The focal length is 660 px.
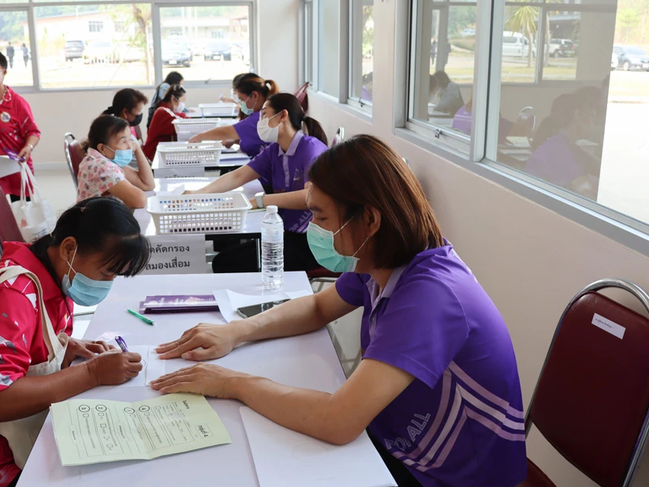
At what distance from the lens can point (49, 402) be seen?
130 centimetres

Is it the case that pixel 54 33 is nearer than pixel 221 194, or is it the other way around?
pixel 221 194

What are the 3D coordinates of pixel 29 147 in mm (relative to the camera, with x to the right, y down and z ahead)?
(-1811, -591, 3964)

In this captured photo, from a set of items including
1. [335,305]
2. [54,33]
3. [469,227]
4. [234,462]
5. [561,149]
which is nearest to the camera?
[234,462]

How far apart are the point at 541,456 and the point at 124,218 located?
1419mm

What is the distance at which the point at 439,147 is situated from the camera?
3.07m

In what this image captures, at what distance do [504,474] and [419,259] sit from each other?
47 centimetres

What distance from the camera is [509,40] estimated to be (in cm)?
256

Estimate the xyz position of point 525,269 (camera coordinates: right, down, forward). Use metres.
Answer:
(0.63, 0.08, 2.12)

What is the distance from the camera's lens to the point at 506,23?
2.59 metres

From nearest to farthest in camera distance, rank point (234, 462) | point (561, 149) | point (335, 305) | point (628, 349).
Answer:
point (234, 462) → point (628, 349) → point (335, 305) → point (561, 149)

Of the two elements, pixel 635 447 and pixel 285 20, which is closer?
pixel 635 447

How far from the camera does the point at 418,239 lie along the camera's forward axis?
1342mm

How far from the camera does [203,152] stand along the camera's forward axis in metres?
4.38

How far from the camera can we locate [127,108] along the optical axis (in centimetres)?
409

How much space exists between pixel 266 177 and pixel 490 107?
1.42 m

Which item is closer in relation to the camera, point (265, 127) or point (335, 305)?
point (335, 305)

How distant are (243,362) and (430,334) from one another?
1.69 feet

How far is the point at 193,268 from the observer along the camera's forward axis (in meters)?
2.69

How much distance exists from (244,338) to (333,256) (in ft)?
1.06

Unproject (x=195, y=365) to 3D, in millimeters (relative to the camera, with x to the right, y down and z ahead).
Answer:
(-279, 264, 1409)

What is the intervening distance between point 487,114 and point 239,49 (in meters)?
6.93

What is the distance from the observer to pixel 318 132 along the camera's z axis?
3630 millimetres
